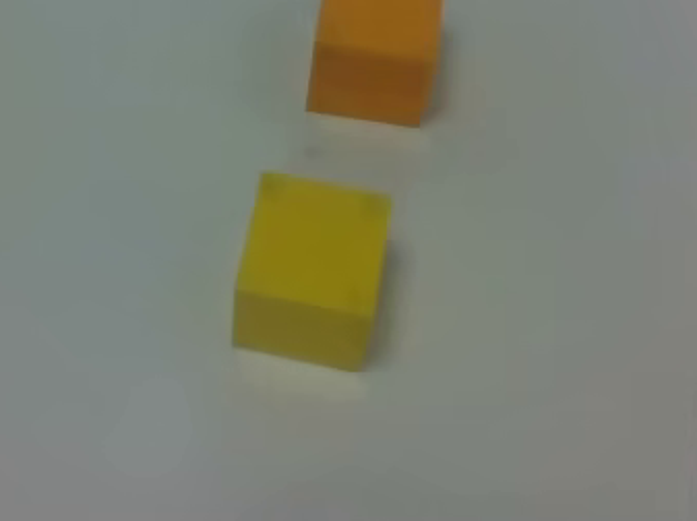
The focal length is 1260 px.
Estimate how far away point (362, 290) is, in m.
0.359
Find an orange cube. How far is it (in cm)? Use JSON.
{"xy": [375, 38], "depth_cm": 41.5}
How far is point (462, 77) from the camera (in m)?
0.456
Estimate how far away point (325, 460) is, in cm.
36.5
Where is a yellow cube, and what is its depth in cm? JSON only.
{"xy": [311, 273], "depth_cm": 36.1}
